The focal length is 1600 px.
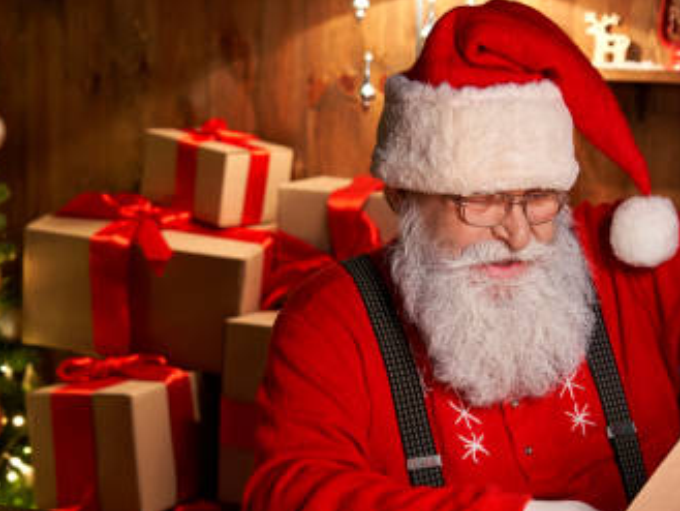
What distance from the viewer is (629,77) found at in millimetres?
3530

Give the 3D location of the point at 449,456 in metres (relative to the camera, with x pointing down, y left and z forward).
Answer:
(0.27, -0.15, 2.17)

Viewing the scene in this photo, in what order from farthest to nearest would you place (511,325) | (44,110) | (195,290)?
(44,110), (195,290), (511,325)

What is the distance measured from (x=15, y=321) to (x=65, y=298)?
0.27 metres

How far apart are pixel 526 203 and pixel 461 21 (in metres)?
0.27

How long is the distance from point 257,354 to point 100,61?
1166 millimetres

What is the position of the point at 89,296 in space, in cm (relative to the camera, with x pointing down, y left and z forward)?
(10, 62, 400)

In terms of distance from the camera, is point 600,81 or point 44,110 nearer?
point 600,81

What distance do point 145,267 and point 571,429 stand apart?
1.88 meters

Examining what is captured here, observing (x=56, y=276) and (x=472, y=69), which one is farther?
(x=56, y=276)

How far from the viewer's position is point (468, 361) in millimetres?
2148

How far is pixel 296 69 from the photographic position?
4.10m

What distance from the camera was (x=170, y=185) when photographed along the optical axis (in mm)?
4021

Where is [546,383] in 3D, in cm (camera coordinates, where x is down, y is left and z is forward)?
(18, -29, 221)

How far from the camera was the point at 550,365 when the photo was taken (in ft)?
7.25

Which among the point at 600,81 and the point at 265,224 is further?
the point at 265,224

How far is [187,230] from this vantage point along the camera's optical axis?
13.0ft

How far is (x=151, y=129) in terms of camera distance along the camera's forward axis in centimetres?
425

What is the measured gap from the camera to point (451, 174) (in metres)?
2.19

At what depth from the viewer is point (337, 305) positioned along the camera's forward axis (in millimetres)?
2195

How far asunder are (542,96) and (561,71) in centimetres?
4

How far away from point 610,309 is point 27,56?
2608 millimetres

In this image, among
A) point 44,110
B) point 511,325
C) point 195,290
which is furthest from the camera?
point 44,110
